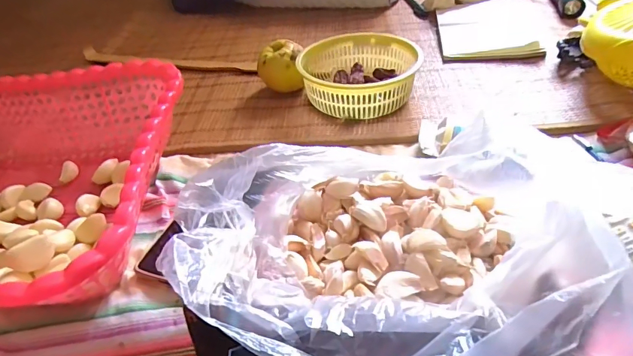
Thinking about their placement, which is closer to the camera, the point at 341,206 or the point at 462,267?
the point at 462,267

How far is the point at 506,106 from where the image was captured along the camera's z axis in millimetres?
505

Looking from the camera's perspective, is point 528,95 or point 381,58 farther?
point 381,58

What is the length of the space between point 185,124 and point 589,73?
50.8 cm

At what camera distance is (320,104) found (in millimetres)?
528

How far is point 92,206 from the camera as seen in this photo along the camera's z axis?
1.407 feet

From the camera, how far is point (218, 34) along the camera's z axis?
0.782 metres

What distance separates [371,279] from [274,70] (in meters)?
0.330

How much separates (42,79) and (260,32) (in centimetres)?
39.0

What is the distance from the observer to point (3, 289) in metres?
0.280

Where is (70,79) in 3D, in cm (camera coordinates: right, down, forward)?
(-27.9, -11.1, 48.0)

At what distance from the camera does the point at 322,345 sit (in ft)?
0.734

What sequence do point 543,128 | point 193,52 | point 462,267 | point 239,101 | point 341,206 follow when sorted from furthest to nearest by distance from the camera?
point 193,52 → point 239,101 → point 543,128 → point 341,206 → point 462,267

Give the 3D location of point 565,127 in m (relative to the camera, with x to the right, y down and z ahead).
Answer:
(0.270, -0.055, 0.459)

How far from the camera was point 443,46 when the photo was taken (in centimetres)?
63.2

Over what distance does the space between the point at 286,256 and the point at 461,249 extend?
5.54 inches

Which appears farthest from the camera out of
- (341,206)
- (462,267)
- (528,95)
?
(528,95)

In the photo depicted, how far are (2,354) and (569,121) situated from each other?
1.929 ft

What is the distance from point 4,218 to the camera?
428mm

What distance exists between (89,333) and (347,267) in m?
0.213

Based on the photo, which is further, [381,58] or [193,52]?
[193,52]

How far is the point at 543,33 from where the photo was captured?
628 mm

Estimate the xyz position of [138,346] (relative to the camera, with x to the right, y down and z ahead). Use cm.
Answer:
(-13.9, 13.2, 33.2)
